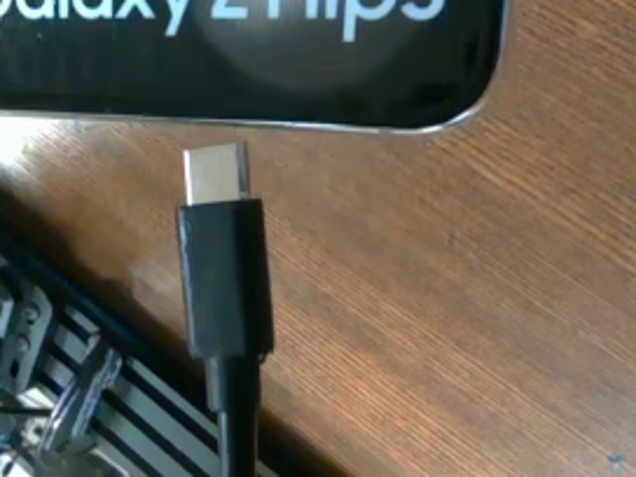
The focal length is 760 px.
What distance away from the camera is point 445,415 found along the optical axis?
309 mm

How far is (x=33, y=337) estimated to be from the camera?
364 millimetres

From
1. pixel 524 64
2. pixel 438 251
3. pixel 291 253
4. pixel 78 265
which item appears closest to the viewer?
pixel 524 64

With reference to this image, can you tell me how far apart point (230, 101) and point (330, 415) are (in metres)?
0.263

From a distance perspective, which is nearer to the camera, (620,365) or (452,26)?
(452,26)

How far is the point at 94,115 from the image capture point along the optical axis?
9.1 cm

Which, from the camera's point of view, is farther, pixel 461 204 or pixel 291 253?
pixel 291 253

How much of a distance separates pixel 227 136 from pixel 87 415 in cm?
15.9

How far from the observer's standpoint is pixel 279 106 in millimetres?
86

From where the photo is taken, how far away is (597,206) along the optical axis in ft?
0.876

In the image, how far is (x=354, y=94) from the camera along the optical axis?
3.30 inches

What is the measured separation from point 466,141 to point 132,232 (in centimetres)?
16.5

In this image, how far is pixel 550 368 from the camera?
0.286m

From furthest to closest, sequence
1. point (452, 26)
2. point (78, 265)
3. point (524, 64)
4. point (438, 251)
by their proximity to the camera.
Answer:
point (78, 265) > point (438, 251) > point (524, 64) > point (452, 26)

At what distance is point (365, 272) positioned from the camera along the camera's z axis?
0.310 metres

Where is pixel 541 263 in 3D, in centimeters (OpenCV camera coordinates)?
(7.9, 0.9, 27.9)

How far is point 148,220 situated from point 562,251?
7.22 inches

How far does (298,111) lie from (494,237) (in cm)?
21.1

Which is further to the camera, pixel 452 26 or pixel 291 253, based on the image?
pixel 291 253

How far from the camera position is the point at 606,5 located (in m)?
0.253

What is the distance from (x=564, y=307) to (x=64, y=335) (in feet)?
0.763

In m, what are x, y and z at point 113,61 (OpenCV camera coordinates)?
(-0.024, -0.021, 0.089)

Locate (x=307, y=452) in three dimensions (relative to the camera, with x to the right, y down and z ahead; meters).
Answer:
(-0.005, 0.098, 0.343)
